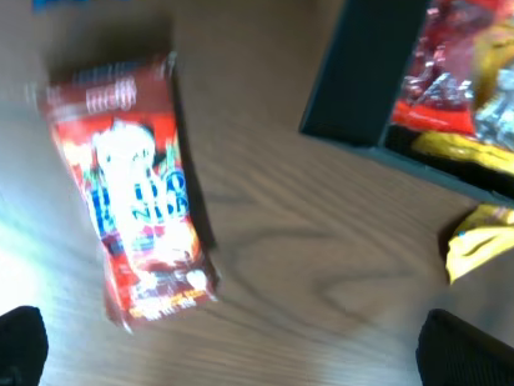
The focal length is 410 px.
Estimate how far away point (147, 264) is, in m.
0.229
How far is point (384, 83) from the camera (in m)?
0.242
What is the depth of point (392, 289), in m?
0.378
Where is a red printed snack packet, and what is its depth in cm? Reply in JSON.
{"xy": [107, 110], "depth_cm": 19.8}
